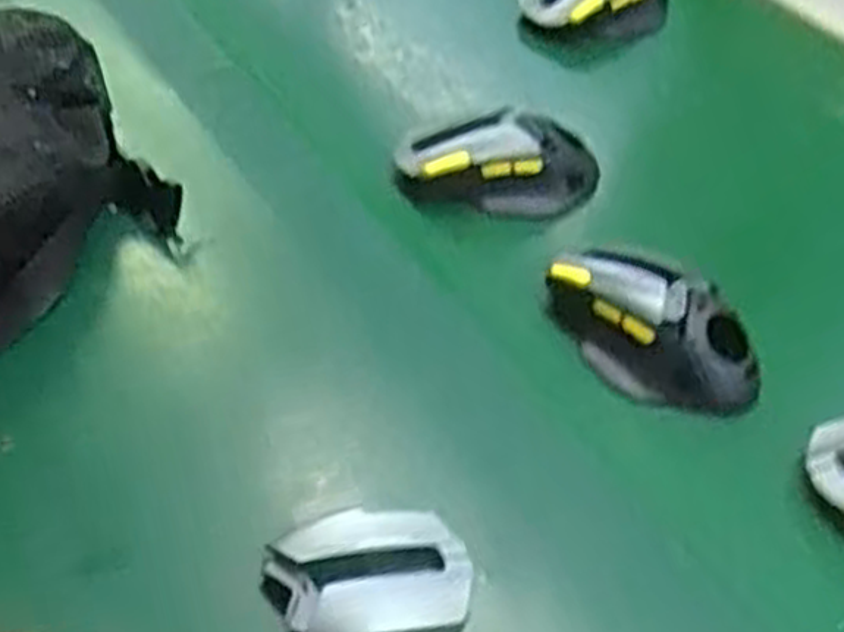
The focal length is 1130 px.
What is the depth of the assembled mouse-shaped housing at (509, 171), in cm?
66.4
